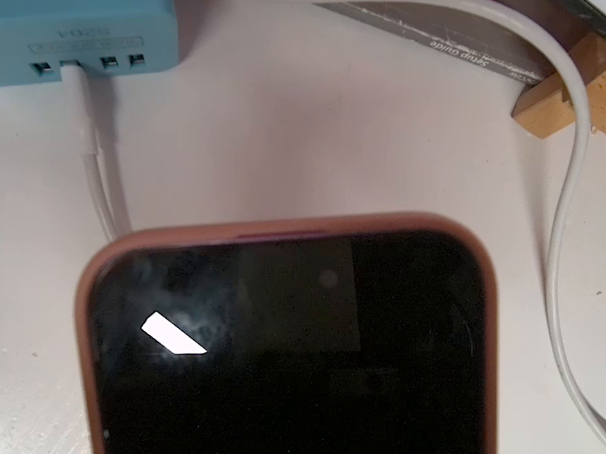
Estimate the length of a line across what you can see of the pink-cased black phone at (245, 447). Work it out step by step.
True size: about 7.0 cm
Opposite edges: (92, 448), (495, 447)
Apparent size = sqrt((495 - 92)^2 + (448 - 447)^2) = 403 px
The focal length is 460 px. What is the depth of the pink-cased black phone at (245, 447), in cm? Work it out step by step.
Depth = focal length * true size / apparent size = 460 * 7.0 / 403 = 8.0 cm
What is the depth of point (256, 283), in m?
0.08
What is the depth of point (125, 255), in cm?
7.5
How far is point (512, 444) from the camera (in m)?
0.22
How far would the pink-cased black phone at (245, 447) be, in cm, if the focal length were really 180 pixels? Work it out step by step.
Depth = focal length * true size / apparent size = 180 * 7.0 / 403 = 3.1 cm
